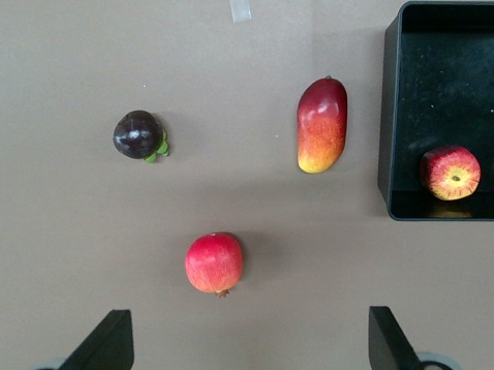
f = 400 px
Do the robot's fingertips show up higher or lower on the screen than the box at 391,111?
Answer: lower
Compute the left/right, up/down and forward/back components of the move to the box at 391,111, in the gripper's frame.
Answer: right by 138 mm, then up by 98 mm, then forward by 300 mm
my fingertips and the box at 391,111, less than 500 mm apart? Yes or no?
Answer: yes
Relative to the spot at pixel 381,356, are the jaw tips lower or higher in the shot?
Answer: higher
